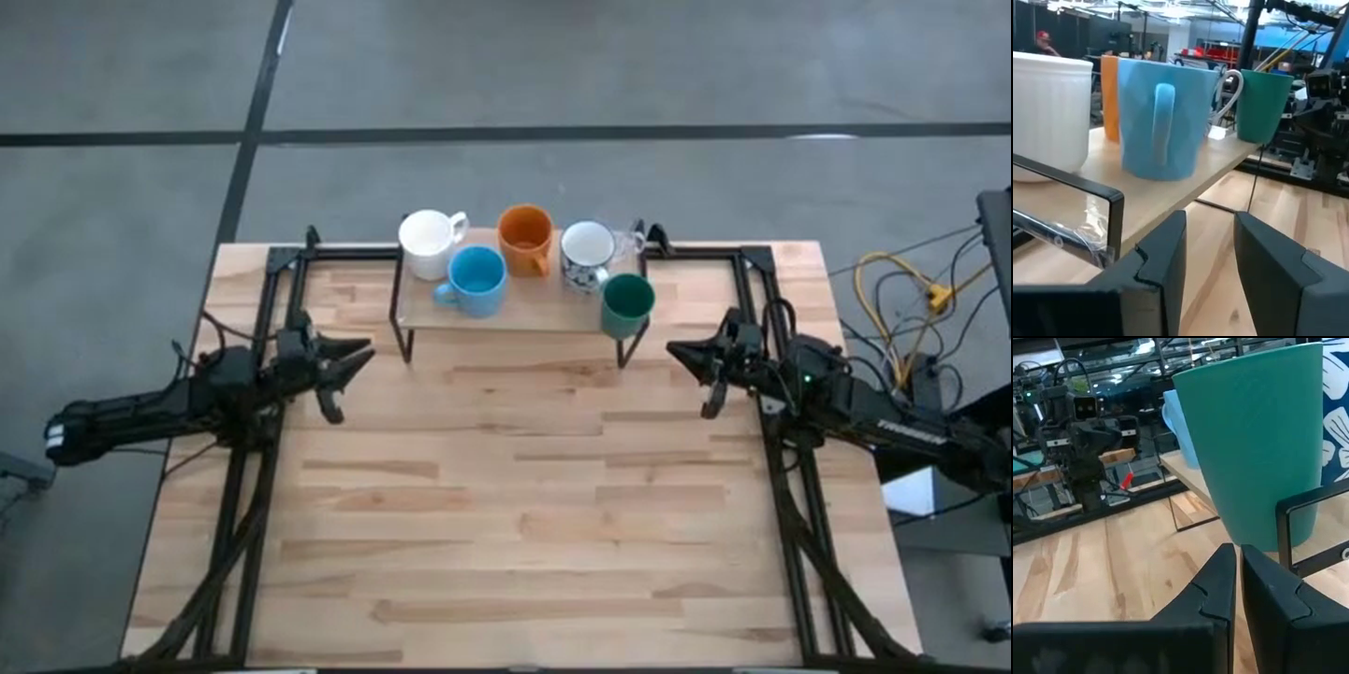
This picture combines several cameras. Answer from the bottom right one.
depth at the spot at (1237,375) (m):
0.128
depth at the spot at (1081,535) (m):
0.669
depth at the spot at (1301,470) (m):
0.147
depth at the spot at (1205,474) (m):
0.171
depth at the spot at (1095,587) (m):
0.460
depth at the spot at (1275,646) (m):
0.070
